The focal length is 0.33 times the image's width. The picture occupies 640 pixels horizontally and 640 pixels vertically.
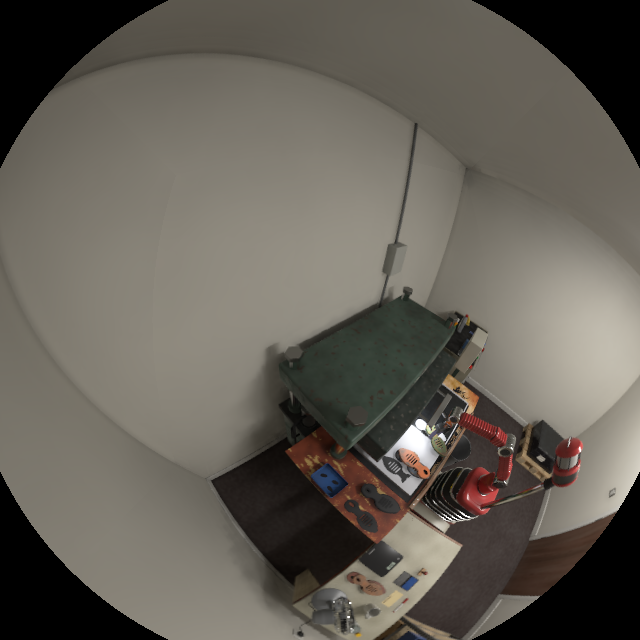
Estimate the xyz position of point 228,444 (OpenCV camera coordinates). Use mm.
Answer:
(-715, 973, 1364)

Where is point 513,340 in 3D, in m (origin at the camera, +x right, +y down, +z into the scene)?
(2.453, 0.260, 1.909)

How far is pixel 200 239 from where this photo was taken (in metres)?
0.592

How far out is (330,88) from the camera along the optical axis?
0.486m

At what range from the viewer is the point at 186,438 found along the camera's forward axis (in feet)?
3.317

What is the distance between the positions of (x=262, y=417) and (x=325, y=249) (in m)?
1.272

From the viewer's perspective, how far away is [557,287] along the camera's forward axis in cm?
126.2

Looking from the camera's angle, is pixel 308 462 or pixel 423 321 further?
pixel 423 321

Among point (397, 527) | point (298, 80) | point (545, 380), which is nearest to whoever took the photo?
point (298, 80)

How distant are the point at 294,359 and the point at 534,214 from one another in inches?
107.54

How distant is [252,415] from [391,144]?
1937mm

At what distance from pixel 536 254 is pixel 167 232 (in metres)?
2.992

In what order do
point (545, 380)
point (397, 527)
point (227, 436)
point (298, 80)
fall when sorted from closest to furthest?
point (298, 80) < point (397, 527) < point (227, 436) < point (545, 380)

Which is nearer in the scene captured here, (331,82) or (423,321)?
(331,82)

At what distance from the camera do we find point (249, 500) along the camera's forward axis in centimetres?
140.8

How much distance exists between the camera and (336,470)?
1.022m

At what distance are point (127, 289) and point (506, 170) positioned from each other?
2510 mm

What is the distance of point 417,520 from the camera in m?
0.853

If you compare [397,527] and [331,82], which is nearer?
[331,82]

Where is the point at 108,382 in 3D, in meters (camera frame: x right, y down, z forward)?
(-0.860, 0.254, 0.534)

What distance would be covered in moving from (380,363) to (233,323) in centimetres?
77.4

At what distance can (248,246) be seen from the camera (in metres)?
0.731

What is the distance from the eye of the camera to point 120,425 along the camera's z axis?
0.632 meters
